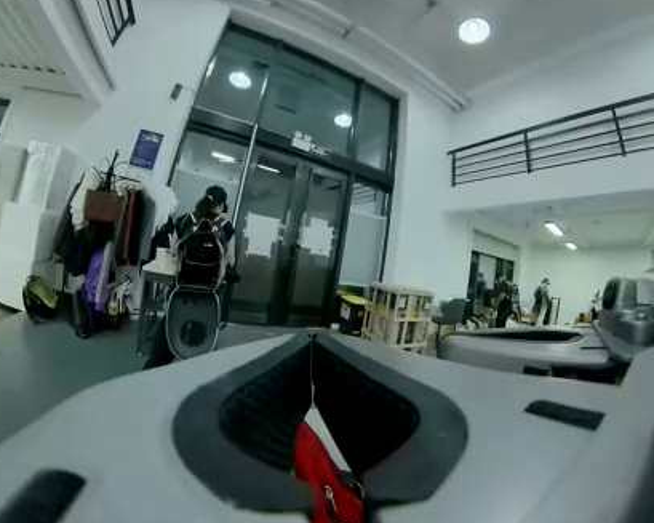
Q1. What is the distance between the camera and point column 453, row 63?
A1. Approximately 135.7 inches.

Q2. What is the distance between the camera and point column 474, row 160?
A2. Approximately 157.1 inches.

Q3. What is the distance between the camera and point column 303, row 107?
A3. Approximately 127.9 inches.

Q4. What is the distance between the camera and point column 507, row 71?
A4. Approximately 126.6 inches.

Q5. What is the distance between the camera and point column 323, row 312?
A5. Approximately 145.9 inches.

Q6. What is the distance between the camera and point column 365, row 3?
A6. Approximately 102.2 inches.

